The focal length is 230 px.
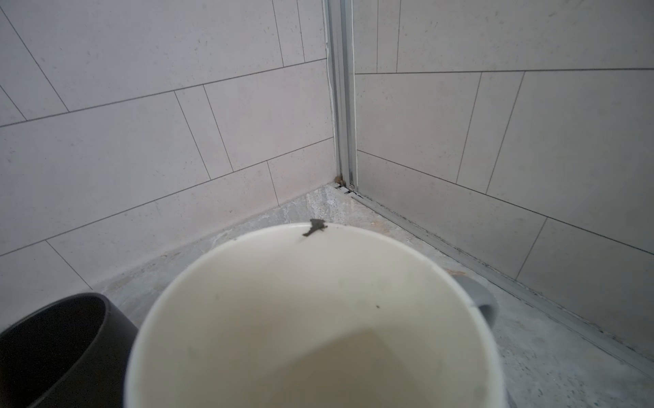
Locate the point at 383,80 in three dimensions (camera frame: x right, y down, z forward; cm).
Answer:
(10.2, -19.6, 34.2)

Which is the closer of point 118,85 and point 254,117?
point 118,85

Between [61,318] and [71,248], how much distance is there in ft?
0.72

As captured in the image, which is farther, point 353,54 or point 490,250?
point 353,54

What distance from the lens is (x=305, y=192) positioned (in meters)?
0.48

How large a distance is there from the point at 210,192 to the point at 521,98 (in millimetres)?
409

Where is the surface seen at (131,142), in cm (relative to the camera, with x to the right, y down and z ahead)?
(-24.2, -9.6, 30.2)

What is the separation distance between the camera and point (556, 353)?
0.589ft

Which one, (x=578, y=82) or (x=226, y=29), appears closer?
(x=578, y=82)

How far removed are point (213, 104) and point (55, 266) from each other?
0.979ft

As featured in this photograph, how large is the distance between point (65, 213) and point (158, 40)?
236mm

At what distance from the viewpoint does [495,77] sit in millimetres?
231

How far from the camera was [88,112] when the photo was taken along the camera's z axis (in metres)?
0.27

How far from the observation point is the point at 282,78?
364mm

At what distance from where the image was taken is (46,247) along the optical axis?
299mm

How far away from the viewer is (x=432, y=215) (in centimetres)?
35.5

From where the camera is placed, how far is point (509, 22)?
20.9 cm
